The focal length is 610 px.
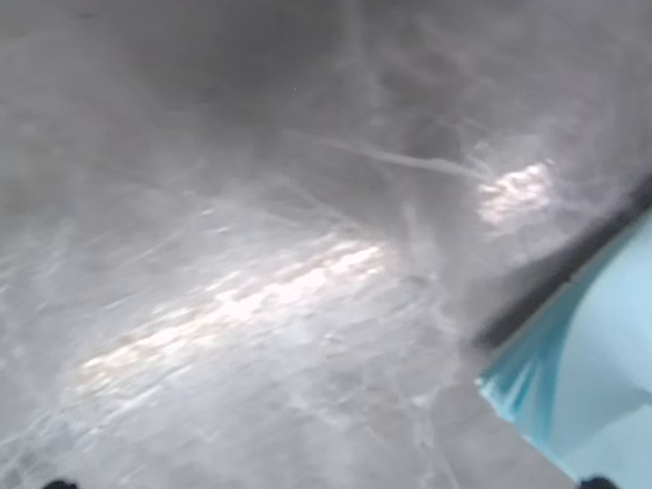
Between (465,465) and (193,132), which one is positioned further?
(465,465)

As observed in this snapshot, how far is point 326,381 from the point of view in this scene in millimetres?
149

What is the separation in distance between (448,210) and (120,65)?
7.3 cm

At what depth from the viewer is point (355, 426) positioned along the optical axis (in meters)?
0.15

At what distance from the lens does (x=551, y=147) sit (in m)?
0.13

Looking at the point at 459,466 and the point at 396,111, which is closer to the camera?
the point at 396,111

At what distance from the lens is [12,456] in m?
0.16

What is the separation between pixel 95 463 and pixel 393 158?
105 millimetres

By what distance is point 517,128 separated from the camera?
12.4cm

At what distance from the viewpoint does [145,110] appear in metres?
0.12

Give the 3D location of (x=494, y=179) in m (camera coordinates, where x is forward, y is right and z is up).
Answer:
(0.129, 0.035, 0.013)

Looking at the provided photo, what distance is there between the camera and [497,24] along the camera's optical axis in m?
0.12

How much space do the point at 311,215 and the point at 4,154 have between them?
0.07 metres

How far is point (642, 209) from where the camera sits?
0.433 ft

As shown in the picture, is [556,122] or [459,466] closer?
[556,122]

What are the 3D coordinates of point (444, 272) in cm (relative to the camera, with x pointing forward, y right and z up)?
(13.8, 2.6, -0.5)

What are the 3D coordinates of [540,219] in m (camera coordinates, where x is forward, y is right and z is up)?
(0.133, 0.046, 0.006)

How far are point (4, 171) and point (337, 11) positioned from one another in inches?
3.02

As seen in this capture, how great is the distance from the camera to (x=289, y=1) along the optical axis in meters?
0.11

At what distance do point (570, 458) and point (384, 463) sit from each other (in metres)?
0.05

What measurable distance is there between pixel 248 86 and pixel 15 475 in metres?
0.11
